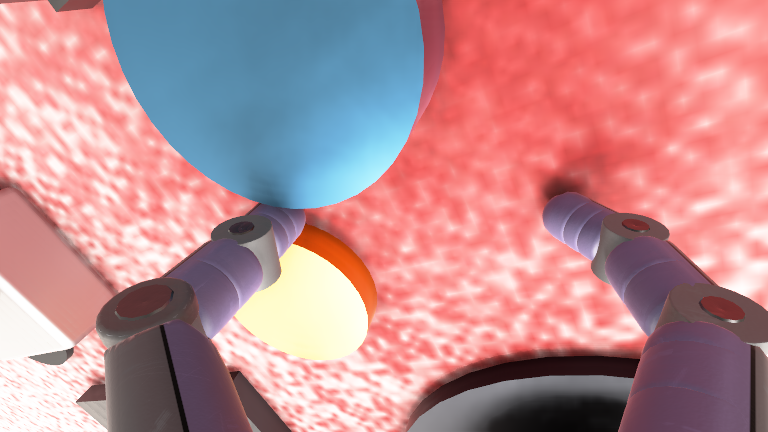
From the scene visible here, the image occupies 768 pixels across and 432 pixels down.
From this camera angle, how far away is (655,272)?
9.1 cm

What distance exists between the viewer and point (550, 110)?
12.2cm

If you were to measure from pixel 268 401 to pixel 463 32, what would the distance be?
26.0cm

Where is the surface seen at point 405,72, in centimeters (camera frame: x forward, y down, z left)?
(9.4, -3.4, -0.5)

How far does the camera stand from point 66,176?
0.659 ft

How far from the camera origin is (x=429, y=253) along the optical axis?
0.165m

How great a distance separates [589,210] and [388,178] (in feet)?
0.229

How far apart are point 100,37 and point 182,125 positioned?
0.071 m

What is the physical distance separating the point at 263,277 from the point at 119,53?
76 millimetres

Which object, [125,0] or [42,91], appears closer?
[125,0]

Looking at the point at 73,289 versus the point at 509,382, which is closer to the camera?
the point at 509,382

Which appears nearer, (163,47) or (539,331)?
(163,47)

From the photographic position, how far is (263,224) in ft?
0.378

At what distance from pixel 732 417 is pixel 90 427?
521 millimetres

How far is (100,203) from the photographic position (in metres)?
0.205

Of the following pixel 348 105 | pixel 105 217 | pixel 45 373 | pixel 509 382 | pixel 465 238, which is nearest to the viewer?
pixel 348 105

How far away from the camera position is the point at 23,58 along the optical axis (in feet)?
0.549

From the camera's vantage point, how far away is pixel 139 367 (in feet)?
0.227

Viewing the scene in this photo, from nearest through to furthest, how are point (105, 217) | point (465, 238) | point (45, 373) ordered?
point (465, 238) < point (105, 217) < point (45, 373)

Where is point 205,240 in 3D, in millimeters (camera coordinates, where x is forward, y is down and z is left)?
(198, 12, 91)

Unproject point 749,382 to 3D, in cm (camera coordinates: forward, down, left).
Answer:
(6.4, 2.7, -6.0)

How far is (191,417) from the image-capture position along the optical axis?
0.060 m

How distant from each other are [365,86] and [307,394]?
217 mm
